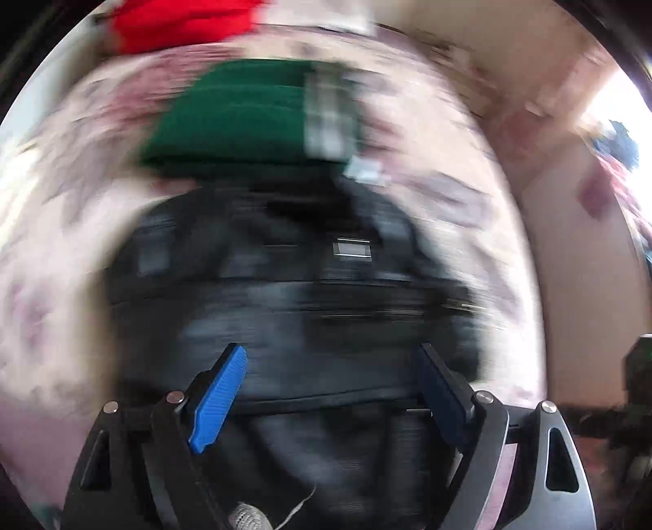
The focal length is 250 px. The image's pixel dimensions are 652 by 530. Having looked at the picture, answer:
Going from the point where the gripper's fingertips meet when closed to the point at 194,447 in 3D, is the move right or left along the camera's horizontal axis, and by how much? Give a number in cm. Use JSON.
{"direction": "left", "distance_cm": 3.8}

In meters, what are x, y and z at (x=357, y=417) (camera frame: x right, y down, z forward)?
(0.030, 0.145, 0.234)

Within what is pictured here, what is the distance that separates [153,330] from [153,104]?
1.588ft

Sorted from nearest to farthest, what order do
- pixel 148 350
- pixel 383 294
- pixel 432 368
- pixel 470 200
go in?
pixel 432 368, pixel 148 350, pixel 383 294, pixel 470 200

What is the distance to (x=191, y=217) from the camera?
0.882 feet

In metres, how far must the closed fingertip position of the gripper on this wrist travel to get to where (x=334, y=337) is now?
0.126

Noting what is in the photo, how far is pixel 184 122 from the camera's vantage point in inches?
10.38

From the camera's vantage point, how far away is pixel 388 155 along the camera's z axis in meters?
0.400

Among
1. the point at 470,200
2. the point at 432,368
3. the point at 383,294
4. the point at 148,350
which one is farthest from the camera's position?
the point at 470,200

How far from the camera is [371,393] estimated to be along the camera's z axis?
0.237 m

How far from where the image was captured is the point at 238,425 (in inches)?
8.38

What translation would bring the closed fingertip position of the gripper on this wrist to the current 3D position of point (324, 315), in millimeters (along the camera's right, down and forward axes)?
(-2, 5, 131)

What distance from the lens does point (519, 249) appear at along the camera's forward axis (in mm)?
406

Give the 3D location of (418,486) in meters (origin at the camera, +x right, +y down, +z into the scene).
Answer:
(0.105, 0.243, 0.207)

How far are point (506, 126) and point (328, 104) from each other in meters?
1.274

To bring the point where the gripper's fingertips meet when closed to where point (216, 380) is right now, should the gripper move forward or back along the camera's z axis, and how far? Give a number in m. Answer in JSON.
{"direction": "back", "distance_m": 0.050}

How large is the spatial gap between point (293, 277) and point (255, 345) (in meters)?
0.083

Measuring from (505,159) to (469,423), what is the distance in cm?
146.6

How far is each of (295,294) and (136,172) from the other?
330 mm

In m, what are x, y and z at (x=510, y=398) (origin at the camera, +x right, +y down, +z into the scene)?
(0.291, 0.193, 0.295)

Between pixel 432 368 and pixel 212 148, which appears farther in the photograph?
pixel 212 148

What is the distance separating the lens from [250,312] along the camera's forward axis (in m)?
0.246

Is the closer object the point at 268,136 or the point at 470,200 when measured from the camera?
the point at 268,136

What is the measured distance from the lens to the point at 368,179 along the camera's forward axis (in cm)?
36.9

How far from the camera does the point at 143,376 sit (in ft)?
0.630

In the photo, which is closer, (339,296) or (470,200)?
(339,296)

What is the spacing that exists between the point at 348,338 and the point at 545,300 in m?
1.259
